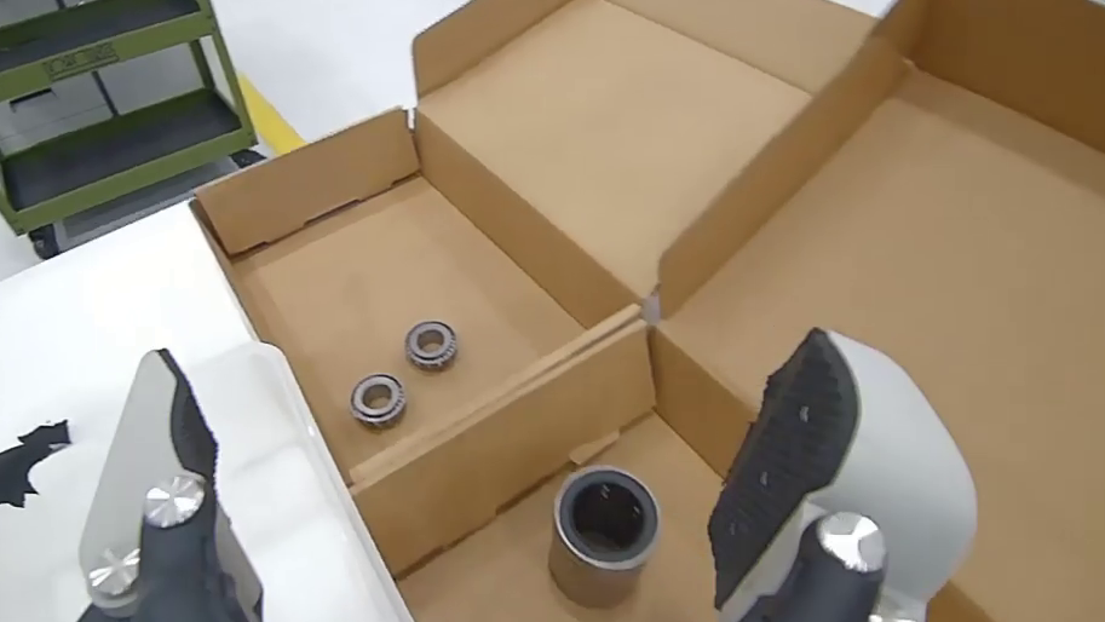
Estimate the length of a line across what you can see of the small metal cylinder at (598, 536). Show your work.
Physical size ~ 4.8 cm
Edge pixels: (552, 532), (655, 542)
Size in the image = sqrt((655 - 552)**2 + (542 - 532)**2) = 103 px
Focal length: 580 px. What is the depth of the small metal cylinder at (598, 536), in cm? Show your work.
Depth = focal length * physical size / size in the image = 580 * 4.8 / 103 = 27.0 cm
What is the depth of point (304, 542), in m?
0.350
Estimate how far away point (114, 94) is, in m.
1.609
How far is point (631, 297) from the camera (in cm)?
37.4
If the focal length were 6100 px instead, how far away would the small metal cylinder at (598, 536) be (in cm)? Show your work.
Depth = focal length * physical size / size in the image = 6100 * 4.8 / 103 = 284.3 cm
